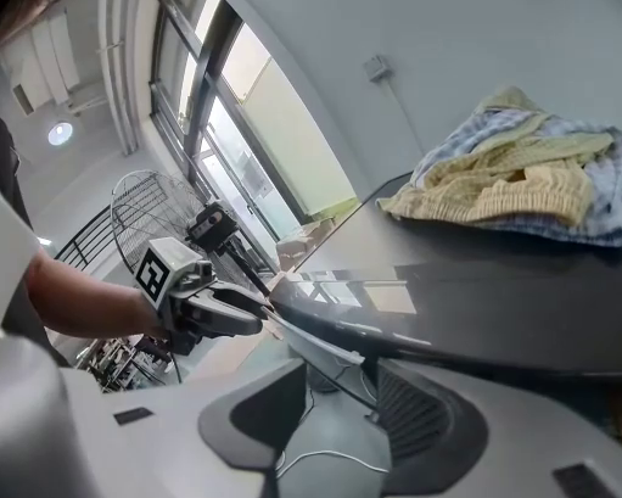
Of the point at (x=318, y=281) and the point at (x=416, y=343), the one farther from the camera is the point at (x=318, y=281).
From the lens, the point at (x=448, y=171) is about 0.132 m away.
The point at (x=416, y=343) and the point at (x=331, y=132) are 0.916 m apart.
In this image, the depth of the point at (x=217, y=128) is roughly 1.921 m.
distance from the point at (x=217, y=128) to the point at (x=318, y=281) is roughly 2.541 m
